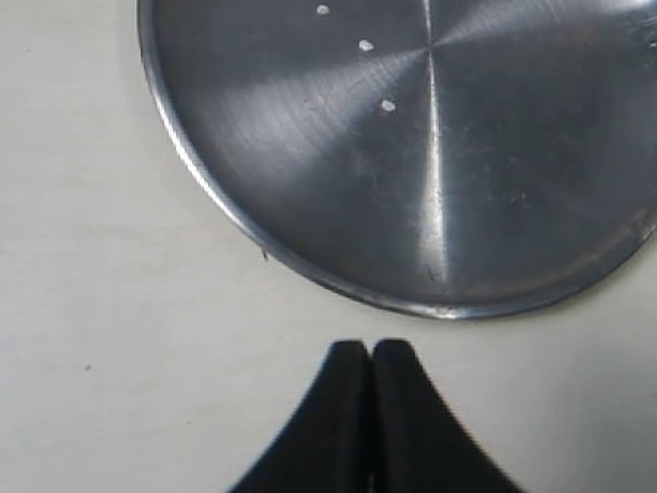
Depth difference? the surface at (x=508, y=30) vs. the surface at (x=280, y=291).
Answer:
35 mm.
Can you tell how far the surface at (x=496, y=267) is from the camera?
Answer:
239 mm.
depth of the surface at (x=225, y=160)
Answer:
227 mm.
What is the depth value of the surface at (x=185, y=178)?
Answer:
230 mm.
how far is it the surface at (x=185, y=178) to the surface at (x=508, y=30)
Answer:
131 mm.
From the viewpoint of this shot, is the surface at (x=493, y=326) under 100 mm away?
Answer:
No.
